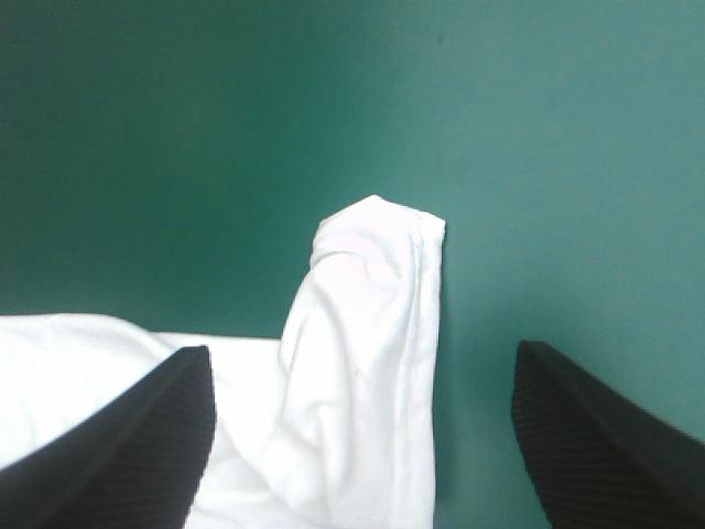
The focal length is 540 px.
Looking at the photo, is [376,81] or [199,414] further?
[376,81]

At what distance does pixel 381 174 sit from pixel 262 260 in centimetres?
7.9

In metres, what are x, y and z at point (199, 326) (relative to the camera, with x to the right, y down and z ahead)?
(-0.083, 0.048, 0.299)

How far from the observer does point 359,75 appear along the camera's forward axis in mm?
288

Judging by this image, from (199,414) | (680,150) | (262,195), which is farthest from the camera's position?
(262,195)

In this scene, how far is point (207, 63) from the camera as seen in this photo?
31.6cm

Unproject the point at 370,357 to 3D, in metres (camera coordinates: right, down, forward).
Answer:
(0.009, 0.053, 0.244)

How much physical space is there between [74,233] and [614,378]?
30.2cm

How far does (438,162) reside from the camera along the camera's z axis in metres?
0.270

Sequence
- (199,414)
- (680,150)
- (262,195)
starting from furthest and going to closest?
(262,195)
(680,150)
(199,414)

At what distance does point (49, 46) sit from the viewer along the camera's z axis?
352mm

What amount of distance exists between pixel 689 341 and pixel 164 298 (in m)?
0.259

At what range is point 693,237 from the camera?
0.234 metres

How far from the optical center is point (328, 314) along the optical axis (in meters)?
0.262

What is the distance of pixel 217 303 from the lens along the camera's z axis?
11.70 inches

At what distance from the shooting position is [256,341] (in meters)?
0.286

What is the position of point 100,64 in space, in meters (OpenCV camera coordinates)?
(-0.154, -0.108, 0.338)

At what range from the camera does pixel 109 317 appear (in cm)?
31.6

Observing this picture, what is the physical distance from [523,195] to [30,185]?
0.969ft

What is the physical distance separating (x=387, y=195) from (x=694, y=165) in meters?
0.136

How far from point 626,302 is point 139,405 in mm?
213
